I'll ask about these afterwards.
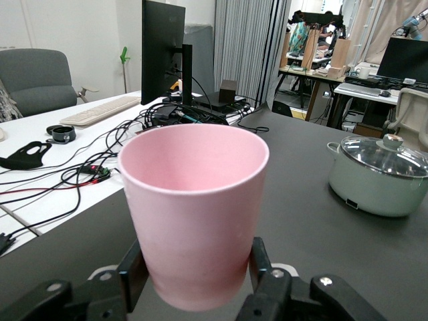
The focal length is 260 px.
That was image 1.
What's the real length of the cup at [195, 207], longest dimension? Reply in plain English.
Physically, the cup at [195, 207] is about 9.6 centimetres in length.
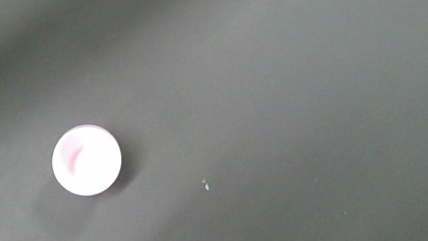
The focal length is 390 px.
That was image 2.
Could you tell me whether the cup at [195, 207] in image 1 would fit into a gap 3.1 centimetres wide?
no
